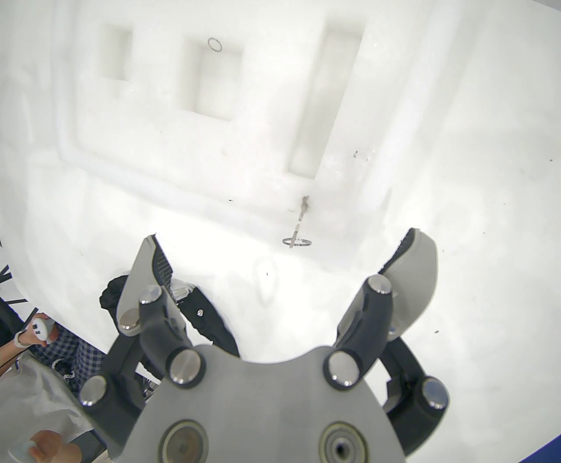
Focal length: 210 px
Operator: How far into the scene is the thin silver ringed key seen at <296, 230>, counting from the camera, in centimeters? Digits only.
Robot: 16.4
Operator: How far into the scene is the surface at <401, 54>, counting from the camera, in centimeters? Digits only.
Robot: 11.3
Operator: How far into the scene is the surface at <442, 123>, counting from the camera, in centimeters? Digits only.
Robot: 14.2
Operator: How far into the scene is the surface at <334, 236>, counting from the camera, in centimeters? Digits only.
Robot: 15.6
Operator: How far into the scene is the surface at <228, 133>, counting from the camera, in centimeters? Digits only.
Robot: 16.1
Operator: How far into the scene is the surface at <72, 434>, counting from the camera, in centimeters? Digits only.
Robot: 56.5
